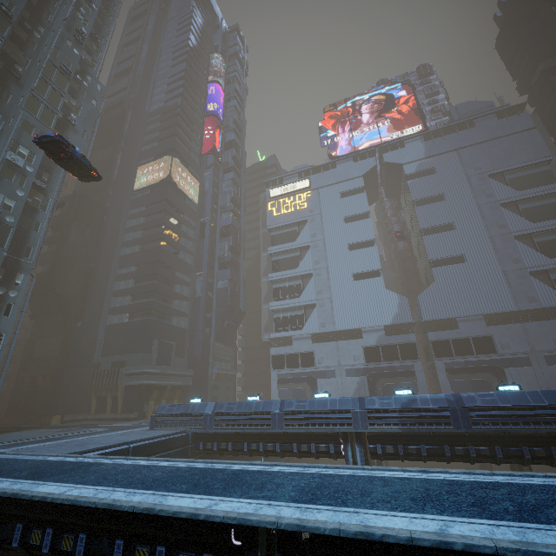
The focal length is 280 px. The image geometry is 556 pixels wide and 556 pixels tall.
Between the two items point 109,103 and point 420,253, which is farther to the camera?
point 109,103

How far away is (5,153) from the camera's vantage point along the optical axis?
85.8ft

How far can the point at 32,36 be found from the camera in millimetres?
31969

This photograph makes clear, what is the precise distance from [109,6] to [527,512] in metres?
69.4

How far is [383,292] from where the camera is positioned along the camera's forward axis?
153 ft

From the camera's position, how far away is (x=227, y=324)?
50.2m

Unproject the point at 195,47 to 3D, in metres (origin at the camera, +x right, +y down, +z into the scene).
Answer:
(-20.52, -57.66, 69.50)

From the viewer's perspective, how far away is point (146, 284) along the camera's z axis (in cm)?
4306

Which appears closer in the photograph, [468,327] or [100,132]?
[468,327]

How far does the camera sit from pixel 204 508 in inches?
254

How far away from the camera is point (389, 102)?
2355 inches

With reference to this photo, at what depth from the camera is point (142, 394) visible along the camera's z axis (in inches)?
1464

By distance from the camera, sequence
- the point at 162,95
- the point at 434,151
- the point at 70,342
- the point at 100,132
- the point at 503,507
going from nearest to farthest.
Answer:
the point at 503,507
the point at 70,342
the point at 434,151
the point at 100,132
the point at 162,95

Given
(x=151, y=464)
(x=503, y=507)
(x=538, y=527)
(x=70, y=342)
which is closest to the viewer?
(x=538, y=527)

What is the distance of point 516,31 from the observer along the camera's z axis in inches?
2152

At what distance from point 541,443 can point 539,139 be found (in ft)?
173

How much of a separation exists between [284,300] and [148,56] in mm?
66145

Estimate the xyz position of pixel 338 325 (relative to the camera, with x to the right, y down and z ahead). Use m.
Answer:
(10.28, 8.06, 47.31)

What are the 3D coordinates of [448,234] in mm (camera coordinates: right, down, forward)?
(28247, -7259, 46000)

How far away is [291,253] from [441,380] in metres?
32.9

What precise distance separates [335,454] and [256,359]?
4902 cm

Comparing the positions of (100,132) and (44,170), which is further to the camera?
(100,132)

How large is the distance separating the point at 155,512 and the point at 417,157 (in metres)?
61.9
